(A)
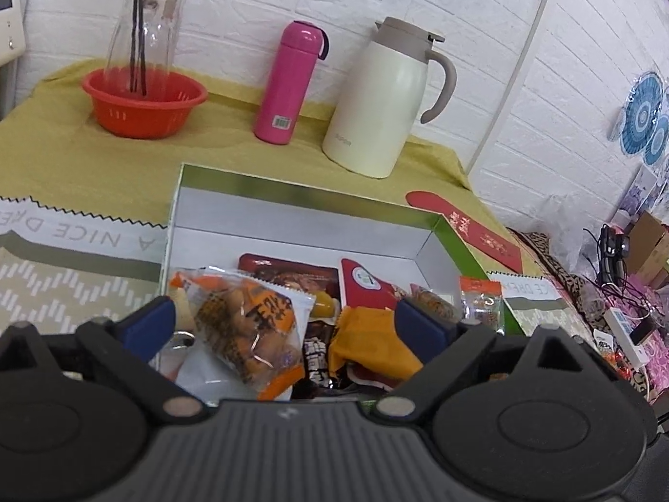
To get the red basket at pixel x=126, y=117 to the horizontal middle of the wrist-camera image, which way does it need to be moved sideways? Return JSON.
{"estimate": "right"}

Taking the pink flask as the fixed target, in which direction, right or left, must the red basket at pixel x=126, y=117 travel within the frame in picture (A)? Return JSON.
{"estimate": "right"}

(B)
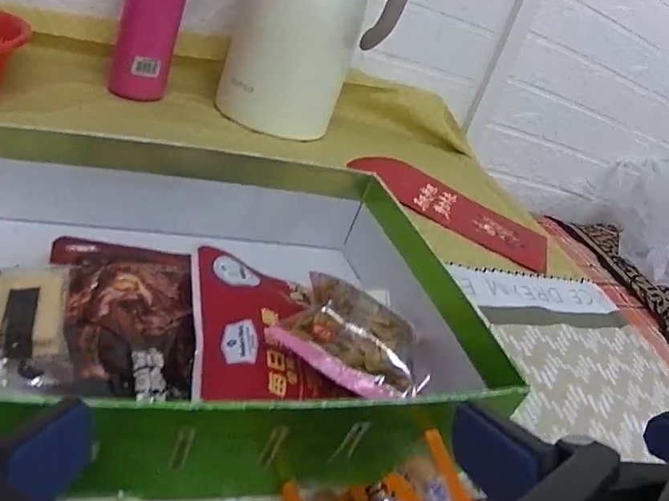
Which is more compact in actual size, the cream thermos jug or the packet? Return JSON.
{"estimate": "packet"}

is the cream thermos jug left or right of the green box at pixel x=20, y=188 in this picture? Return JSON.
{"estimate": "right"}

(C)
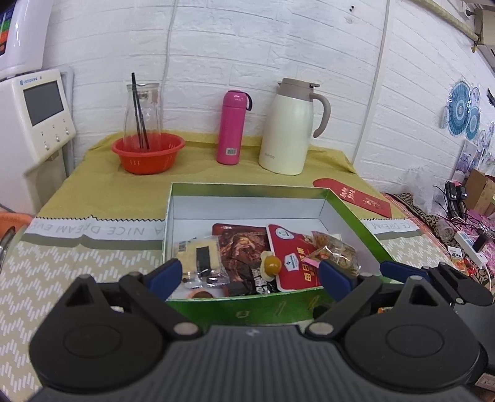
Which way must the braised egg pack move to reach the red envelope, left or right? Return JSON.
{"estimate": "right"}

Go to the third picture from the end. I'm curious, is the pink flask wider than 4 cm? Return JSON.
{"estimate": true}

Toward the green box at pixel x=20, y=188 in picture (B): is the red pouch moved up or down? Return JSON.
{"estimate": "up"}

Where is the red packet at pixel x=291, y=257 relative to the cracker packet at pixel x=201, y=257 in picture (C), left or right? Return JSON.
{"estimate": "right"}

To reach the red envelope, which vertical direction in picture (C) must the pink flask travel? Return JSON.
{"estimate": "down"}

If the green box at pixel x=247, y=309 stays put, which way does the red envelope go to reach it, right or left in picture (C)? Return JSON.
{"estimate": "left"}

